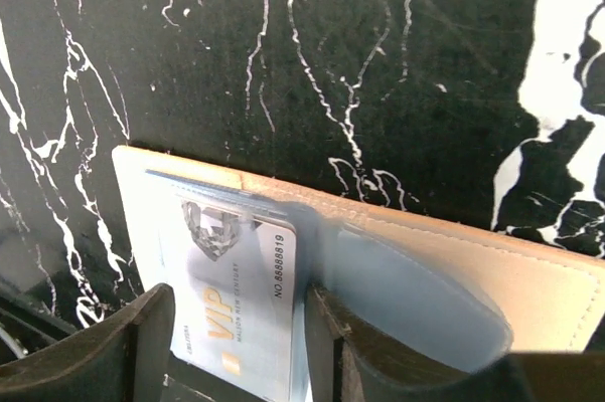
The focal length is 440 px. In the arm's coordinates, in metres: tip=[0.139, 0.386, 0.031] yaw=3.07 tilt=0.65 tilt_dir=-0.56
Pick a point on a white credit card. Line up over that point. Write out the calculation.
White credit card: pixel (228, 247)
Going straight down, the gripper lands at: (245, 285)
Offset right in the image ≈ -0.006 m
Offset up in the image ≈ 0.014 m
Image right, in the arm's axes = (cos(yaw), sin(yaw)) = (cos(3.07), sin(3.07)) = (-0.997, 0.072)
Image up, in the arm's axes = (-sin(yaw), cos(yaw)) = (-0.072, -0.997)
Move = offset right · image right + offset up · image up = -0.006 · (-0.997, 0.072) + 0.014 · (-0.072, -0.997) = (0.005, -0.014) m
Goal = tip + move = (0.139, 0.386) + (0.005, -0.014) = (0.144, 0.372) m
Distance to move = √(0.005² + (-0.014)²) = 0.015 m
Lined up to begin with (within 0.02 m)? 0.015 < 0.02, so yes
